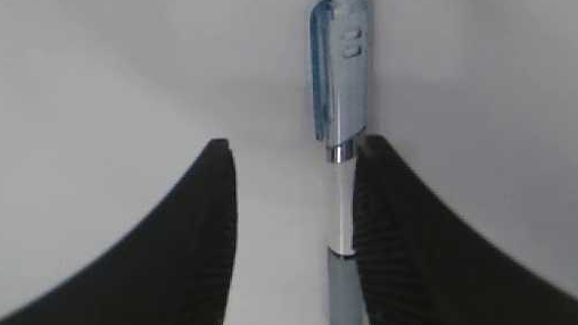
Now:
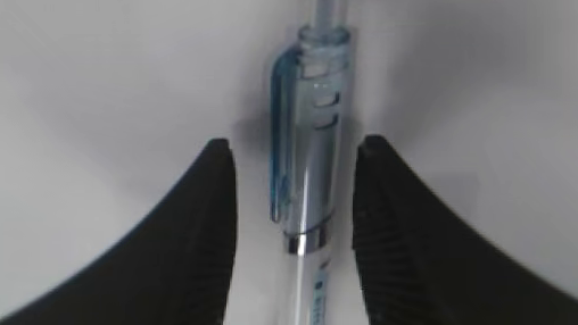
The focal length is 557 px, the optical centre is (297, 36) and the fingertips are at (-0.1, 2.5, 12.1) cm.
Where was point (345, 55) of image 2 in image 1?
out of view
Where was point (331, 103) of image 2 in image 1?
[355, 37]
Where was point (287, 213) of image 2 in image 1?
[328, 131]
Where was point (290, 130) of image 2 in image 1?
[326, 63]
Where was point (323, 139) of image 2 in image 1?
[352, 66]
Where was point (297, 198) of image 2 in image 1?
[334, 117]
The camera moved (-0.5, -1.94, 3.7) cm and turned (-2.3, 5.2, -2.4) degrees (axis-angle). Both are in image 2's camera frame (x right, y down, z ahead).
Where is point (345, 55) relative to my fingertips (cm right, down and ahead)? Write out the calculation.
In image 1: out of view, so can't triangulate
Depth ~ 11.4 cm
Right of the camera = (x - centre x) * depth / focal length = (345 - 297) * 11.4 / 557 = 1.0 cm
Down from the camera = (y - centre y) * depth / focal length = (55 - 36) * 11.4 / 557 = 0.4 cm
Offset = (right, down, depth) - fingertips = (1.0, 0.4, 11.4) - (-0.1, 2.5, 12.1) = (1.1, -2.1, -0.7) cm
Would closing now pinch that exact spot? no
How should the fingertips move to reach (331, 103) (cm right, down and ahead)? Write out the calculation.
In image 1: (355, 37)
Lens distortion: small
With the camera's turn undone = (355, 37) rotated by (2.3, -5.2, 2.4) degrees = (305, 16)
Parallax in y = 16 - 103 = -87 px
Pixels from centre = 16 - 36 = -20 px
Depth = (focal length * move down - pixels from centre * move ahead) / parallax = (557 * (-1.94) - (-20) * 3.7) / (-87) = (-1080.58 - (-74)) / (-87) = -1006.58 / (-87) = 11.6 cm
Right of the camera = (x - centre x) * depth / focal length = (331 - 297) * 11.6 / 557 = 0.7 cm
Down from the camera = (y - centre y) * depth / focal length = (103 - 36) * 11.6 / 557 = 1.4 cm
Offset = (right, down, depth) - fingertips = (0.7, 1.4, 11.6) - (-0.1, 2.5, 12.1) = (0.8, -1.1, -0.5) cm
Would closing now pinch that exact spot? maybe
